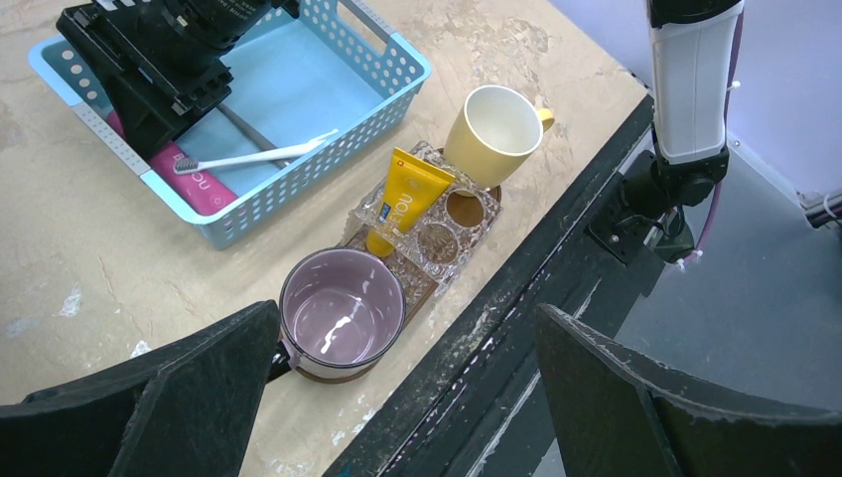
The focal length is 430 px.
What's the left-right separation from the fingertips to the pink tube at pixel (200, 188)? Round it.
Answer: 8 in left
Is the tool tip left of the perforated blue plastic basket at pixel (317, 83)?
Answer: no
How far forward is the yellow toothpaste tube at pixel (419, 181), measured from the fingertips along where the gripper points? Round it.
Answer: about 6 in
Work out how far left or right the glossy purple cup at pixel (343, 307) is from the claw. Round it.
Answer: 3 in left
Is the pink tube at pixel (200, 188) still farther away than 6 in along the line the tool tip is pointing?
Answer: yes
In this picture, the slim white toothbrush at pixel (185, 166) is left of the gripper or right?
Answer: left
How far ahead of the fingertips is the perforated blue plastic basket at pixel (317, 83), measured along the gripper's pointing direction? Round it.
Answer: about 16 in
